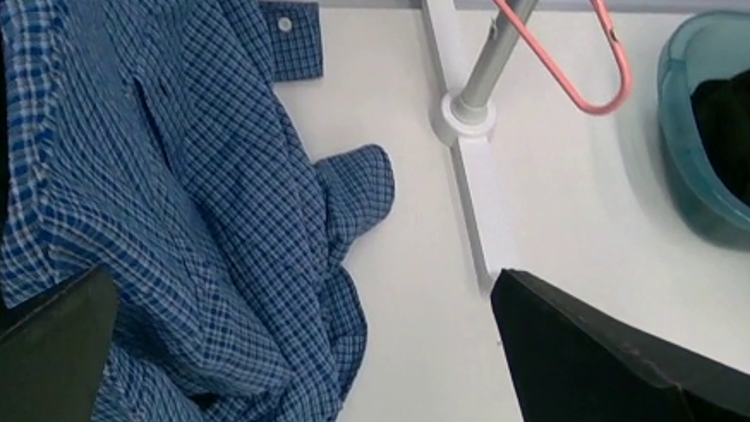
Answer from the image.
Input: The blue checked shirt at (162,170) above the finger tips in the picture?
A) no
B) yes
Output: B)
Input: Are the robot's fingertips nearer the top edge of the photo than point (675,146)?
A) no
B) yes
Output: A)
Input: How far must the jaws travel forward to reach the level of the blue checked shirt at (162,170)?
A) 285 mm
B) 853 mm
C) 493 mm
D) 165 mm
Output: D)
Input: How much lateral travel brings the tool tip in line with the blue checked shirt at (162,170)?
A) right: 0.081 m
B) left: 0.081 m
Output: B)
